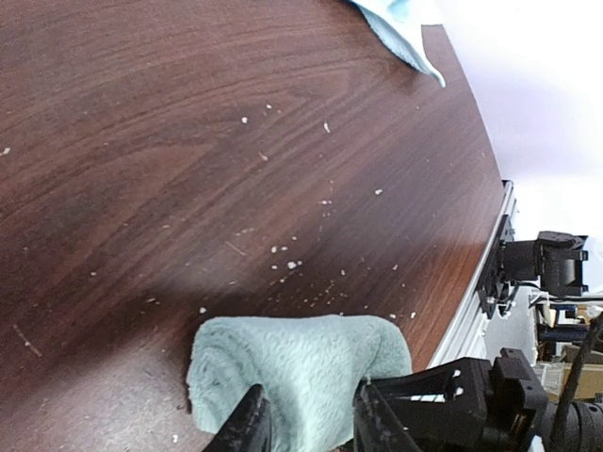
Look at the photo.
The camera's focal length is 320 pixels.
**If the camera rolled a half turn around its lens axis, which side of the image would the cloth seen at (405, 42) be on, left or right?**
Left.

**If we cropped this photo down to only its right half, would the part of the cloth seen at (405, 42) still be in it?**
Yes.

